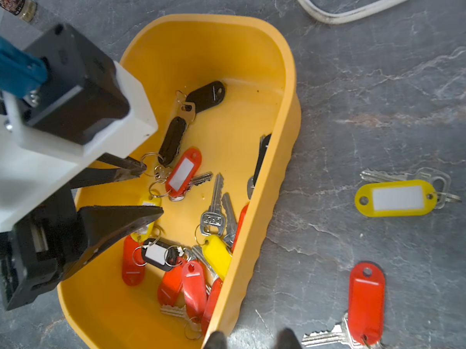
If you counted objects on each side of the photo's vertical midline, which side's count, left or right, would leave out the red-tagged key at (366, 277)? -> left
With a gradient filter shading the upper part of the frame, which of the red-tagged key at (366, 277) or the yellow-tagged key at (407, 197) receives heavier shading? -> the yellow-tagged key
